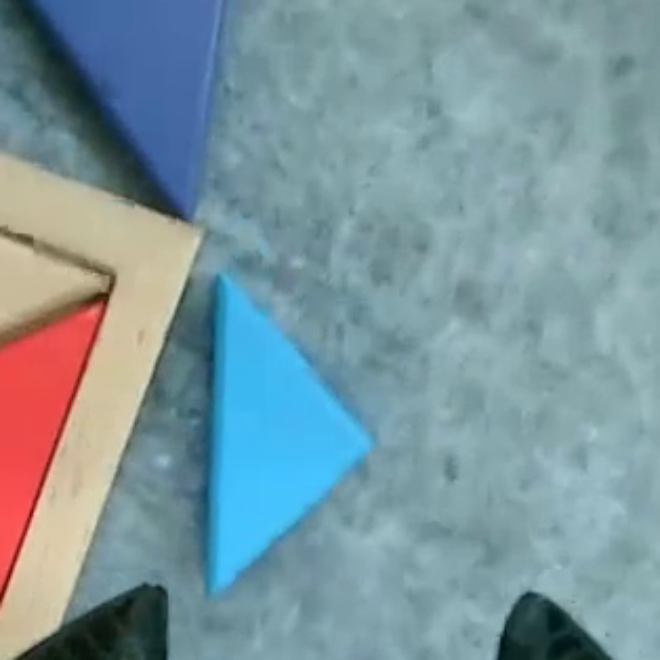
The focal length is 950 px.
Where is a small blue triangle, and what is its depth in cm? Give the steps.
Location: (282, 436)
Opposite edges: (213, 433), (368, 439)
Size in pixels = sqrt((368 - 213)**2 + (439 - 433)**2) = 155 px
True size ~ 2.3 cm
Distance from the camera = focal length * true size / size in pixels = 950 * 2.3 / 155 = 14.1 cm
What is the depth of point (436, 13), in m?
0.138
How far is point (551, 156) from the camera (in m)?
0.142
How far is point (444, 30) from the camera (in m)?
0.138
